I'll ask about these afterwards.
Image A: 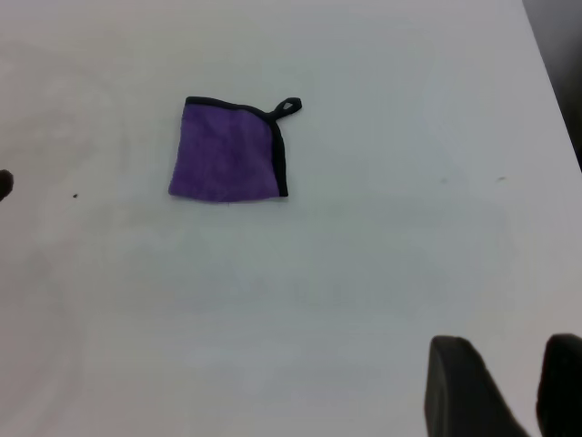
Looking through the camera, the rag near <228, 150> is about 583 mm away.
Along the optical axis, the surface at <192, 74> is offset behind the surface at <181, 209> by 96 mm.
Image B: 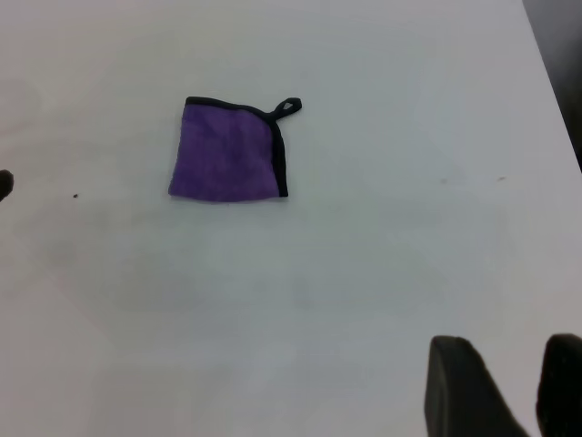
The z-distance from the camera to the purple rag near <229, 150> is 583 mm.
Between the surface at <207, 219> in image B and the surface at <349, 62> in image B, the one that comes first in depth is the surface at <207, 219> in image B.
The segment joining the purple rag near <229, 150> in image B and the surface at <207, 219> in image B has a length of 83 mm.
